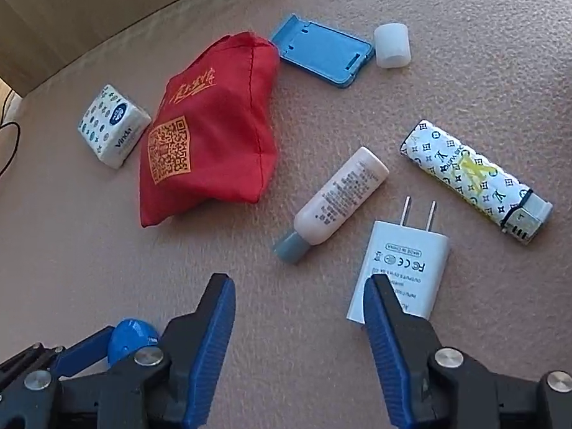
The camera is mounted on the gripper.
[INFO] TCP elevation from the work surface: 64 mm.
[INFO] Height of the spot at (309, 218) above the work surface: 18 mm.
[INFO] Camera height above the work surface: 185 mm.
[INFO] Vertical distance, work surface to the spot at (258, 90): 31 mm.
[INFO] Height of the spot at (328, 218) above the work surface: 16 mm.
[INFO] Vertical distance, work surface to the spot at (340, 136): 0 mm.
